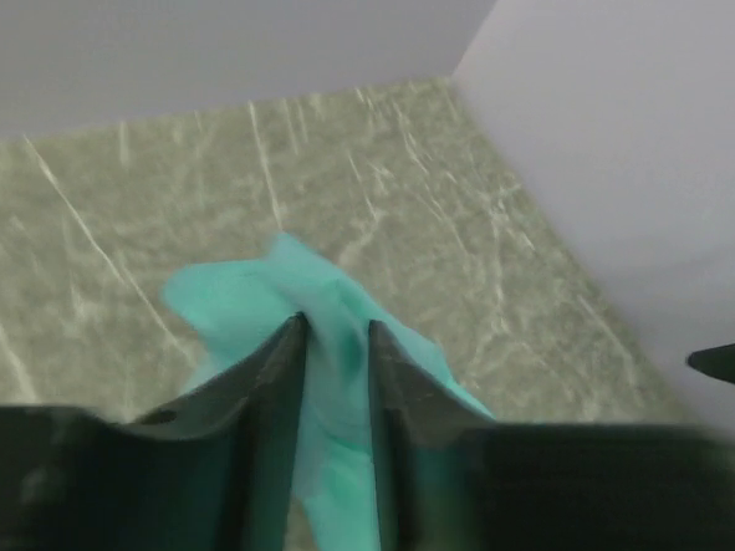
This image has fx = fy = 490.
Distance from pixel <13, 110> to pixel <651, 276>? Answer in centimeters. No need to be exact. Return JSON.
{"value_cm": 74}
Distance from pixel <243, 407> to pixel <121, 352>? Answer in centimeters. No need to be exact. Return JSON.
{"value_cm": 38}
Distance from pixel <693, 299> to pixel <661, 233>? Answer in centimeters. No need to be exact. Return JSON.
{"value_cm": 9}
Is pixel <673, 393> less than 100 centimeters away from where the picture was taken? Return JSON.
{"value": true}
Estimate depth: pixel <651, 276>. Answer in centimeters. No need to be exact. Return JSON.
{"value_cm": 64}
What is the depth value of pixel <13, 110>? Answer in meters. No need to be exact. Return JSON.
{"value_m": 0.44}
